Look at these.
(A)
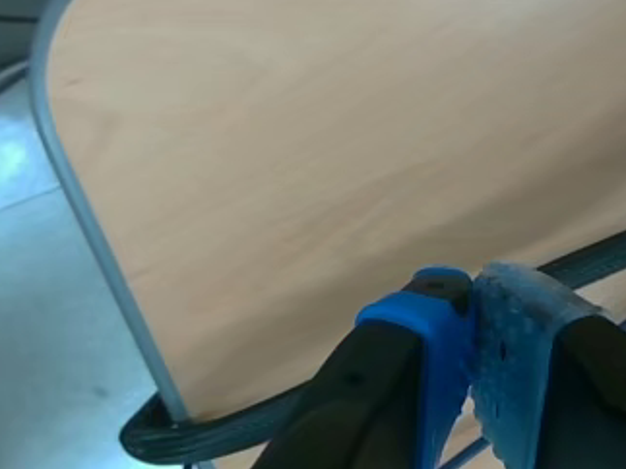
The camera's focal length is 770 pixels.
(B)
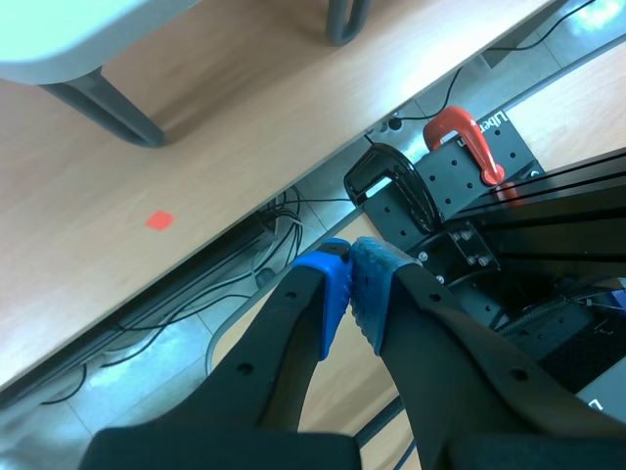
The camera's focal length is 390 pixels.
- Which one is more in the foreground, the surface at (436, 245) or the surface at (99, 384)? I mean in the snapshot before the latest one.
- The surface at (436, 245).
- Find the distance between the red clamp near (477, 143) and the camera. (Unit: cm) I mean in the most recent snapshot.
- 40.5 cm.
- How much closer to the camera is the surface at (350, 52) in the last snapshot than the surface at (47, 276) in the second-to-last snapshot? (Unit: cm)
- 67.6 cm.
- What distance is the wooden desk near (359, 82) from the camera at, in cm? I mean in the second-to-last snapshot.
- 29.1 cm.
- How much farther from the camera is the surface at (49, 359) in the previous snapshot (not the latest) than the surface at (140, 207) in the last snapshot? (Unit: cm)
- 71.8 cm.
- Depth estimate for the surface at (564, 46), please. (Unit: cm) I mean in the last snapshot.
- 126.3 cm.
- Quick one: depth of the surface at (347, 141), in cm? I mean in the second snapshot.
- 43.7 cm.
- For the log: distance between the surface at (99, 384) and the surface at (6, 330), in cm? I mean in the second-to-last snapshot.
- 14.9 cm.
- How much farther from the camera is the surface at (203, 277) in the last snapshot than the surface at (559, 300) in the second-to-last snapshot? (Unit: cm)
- 51.7 cm.
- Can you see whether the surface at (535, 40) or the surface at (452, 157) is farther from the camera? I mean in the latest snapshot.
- The surface at (535, 40).
